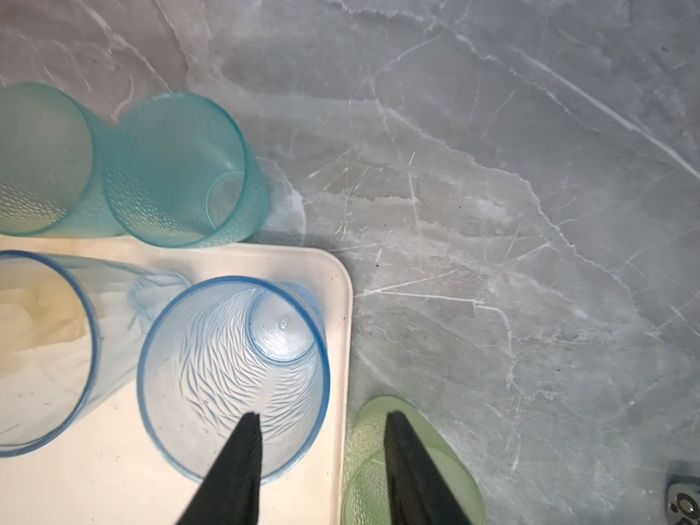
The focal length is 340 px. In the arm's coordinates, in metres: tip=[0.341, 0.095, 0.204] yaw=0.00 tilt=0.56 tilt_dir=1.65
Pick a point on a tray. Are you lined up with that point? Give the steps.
Tray: pixel (92, 492)
Going straight down, the gripper lands at: (335, 322)
Offset right in the picture ≈ -0.200 m
Offset up in the picture ≈ -0.131 m
Picture right, in the arm's axes = (cos(yaw), sin(yaw)) = (cos(0.00), sin(0.00)) = (1.000, 0.000)
Picture up, in the arm's axes = (-sin(yaw), cos(yaw)) = (0.000, 1.000)
Move = offset right * picture right + offset up * picture up = -0.200 * (1.000, 0.000) + (-0.131) * (0.000, 1.000) = (-0.200, -0.131) m
New position = tip + move = (0.341, 0.095) + (-0.200, -0.131) = (0.141, -0.036) m
Distance to move = sqrt((-0.200)^2 + (-0.131)^2) = 0.239 m
Lined up (within 0.02 m)? 0.239 >= 0.02, so no
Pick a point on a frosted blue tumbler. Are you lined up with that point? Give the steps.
Frosted blue tumbler: pixel (35, 326)
Going straight down, the gripper lands at: (335, 322)
Offset right in the picture ≈ -0.177 m
Offset up in the picture ≈ 0.009 m
Picture right, in the arm's axes = (cos(yaw), sin(yaw)) = (cos(0.00), sin(0.00)) = (1.000, 0.000)
Picture up, in the arm's axes = (-sin(yaw), cos(yaw)) = (0.000, 1.000)
Move = offset right * picture right + offset up * picture up = -0.177 * (1.000, 0.000) + 0.009 * (0.000, 1.000) = (-0.177, 0.009) m
New position = tip + move = (0.341, 0.095) + (-0.177, 0.009) = (0.164, 0.104) m
Distance to move = sqrt((-0.177)^2 + 0.009^2) = 0.177 m
Lined up (within 0.02 m)? 0.177 >= 0.02, so no
